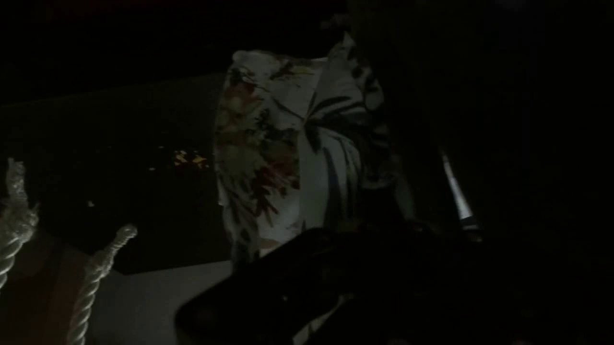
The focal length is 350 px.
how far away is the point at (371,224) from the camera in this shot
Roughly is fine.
About 13 centimeters.

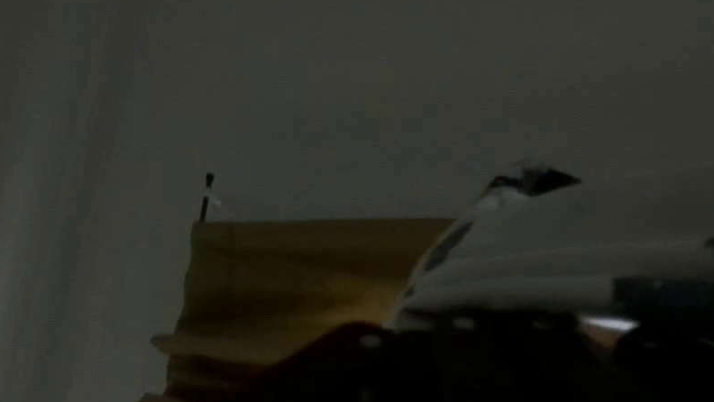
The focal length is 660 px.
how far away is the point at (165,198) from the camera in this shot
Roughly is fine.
About 123 centimeters.

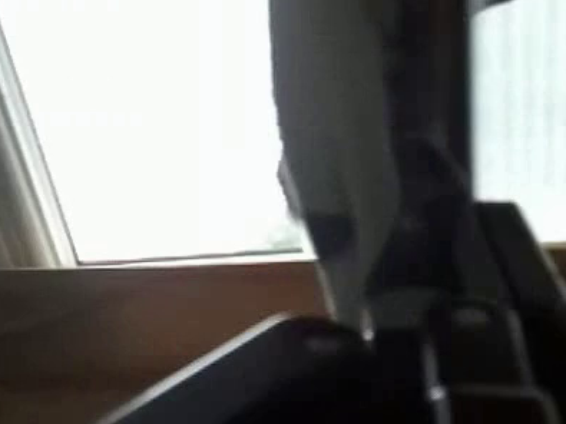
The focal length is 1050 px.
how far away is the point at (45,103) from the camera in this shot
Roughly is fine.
About 130 centimeters.

